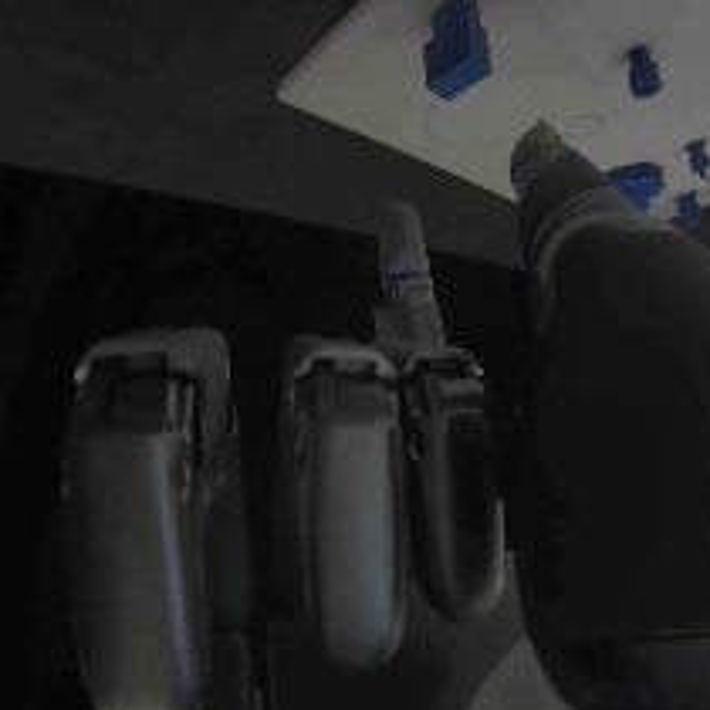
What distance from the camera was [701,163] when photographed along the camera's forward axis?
0.227m

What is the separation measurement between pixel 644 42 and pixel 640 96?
0.018 m

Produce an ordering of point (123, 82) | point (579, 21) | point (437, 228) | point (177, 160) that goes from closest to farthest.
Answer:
point (579, 21), point (123, 82), point (177, 160), point (437, 228)

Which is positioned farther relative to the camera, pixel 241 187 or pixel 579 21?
pixel 241 187

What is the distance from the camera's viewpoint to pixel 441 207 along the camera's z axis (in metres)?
0.340

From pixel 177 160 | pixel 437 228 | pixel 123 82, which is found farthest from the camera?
pixel 437 228

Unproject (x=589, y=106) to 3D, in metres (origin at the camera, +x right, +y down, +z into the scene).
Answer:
(0.120, -0.106, 0.201)

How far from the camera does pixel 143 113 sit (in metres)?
0.204

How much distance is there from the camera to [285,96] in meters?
0.196

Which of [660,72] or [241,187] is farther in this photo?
[241,187]

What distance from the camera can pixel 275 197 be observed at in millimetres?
300

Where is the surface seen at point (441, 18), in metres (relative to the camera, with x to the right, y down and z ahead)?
(0.026, -0.097, 0.144)

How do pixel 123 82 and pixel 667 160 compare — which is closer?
pixel 123 82

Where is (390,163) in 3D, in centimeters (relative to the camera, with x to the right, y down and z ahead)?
(1.9, -9.3, 27.0)

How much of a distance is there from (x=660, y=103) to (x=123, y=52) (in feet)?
0.818

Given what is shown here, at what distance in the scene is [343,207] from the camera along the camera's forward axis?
0.327m

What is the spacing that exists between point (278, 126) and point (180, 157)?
60 mm

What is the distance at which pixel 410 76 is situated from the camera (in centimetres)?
18.3

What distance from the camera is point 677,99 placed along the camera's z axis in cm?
16.6

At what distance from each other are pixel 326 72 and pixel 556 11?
97mm

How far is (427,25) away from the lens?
0.506ft

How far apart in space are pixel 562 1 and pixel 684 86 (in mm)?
92

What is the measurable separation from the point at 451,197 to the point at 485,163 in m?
0.061
